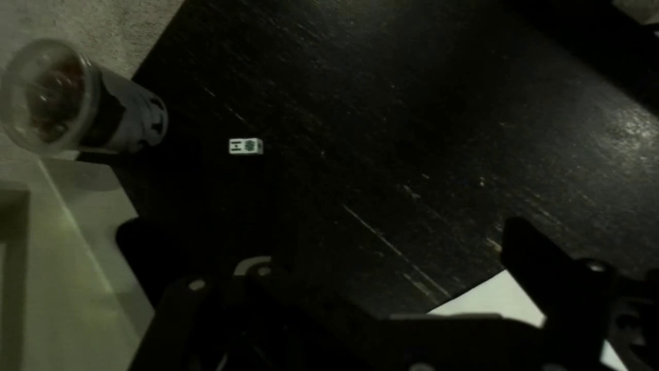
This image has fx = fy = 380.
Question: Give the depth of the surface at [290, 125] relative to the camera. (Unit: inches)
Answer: 16 inches

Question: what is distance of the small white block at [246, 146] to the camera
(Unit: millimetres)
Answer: 403 millimetres

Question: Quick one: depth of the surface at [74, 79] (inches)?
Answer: 12 inches

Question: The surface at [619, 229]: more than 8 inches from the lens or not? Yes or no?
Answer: yes

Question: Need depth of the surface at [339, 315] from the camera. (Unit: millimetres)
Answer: 89 millimetres

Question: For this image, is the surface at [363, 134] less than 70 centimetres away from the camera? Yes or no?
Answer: yes

